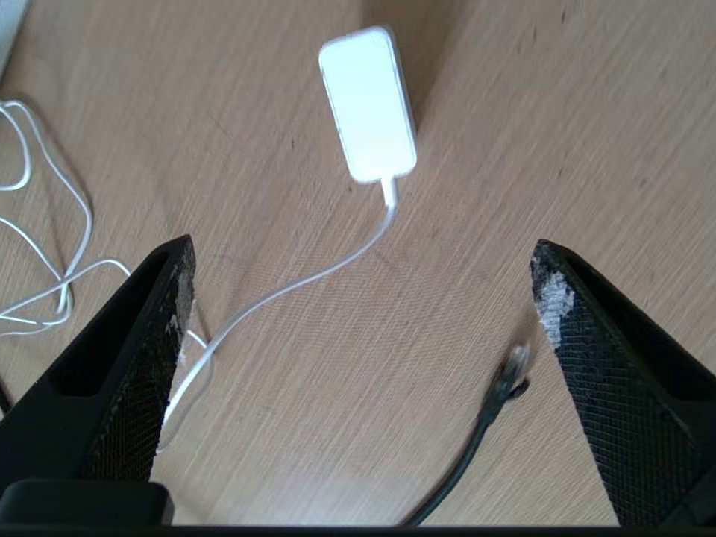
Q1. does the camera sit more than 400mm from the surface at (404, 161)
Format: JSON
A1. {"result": false}

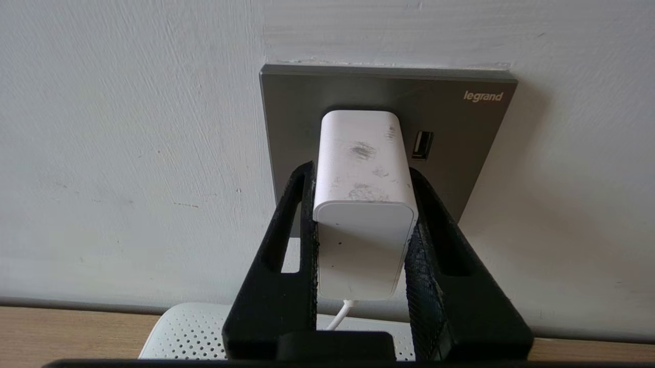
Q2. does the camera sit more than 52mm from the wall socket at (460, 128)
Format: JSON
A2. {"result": true}

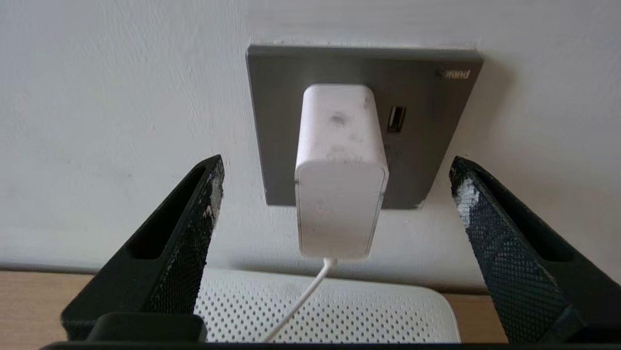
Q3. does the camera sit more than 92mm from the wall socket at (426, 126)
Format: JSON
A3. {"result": true}

